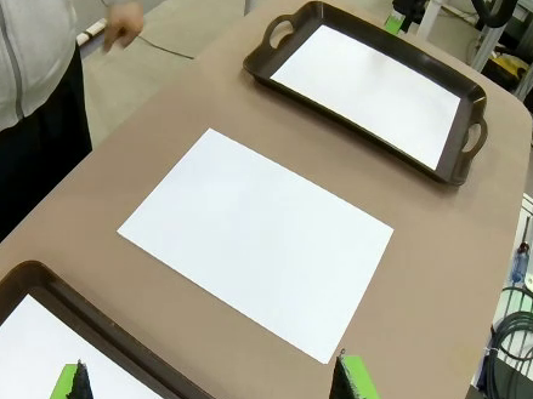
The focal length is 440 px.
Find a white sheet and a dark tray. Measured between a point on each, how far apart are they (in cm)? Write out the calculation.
White sheet: pixel (278, 248), depth ≈ 54.4 cm
Dark tray: pixel (262, 63), depth ≈ 68.2 cm
Offset in the image plane ≈ 31.0 cm
Depth offset = 68.2 − 54.4 = 13.8 cm
Total distance = √(offset in the image plane² + depth offset²) = √(31.0² + 13.8²) = 33.9 cm
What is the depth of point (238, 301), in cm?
51.1
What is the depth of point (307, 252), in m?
0.545
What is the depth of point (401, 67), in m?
0.718
